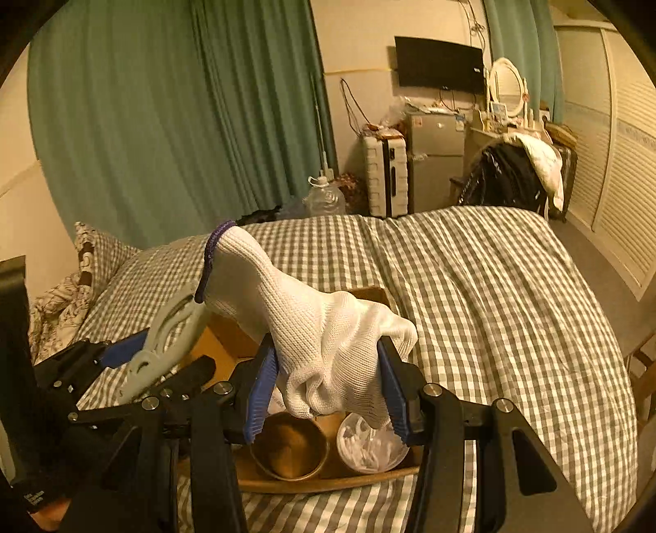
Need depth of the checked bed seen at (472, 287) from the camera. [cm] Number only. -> 35.8
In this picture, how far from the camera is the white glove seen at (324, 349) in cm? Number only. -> 10.8
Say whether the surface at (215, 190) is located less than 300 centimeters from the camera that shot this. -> yes
